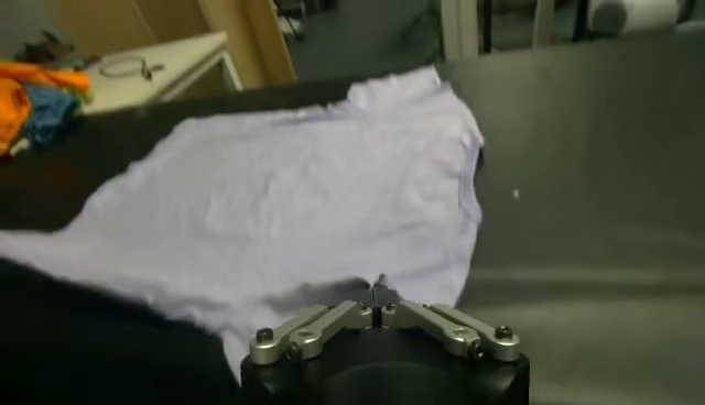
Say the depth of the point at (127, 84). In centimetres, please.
108.4 centimeters.
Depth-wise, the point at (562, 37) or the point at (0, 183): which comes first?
The point at (0, 183).
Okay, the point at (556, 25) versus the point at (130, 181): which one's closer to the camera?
The point at (130, 181).
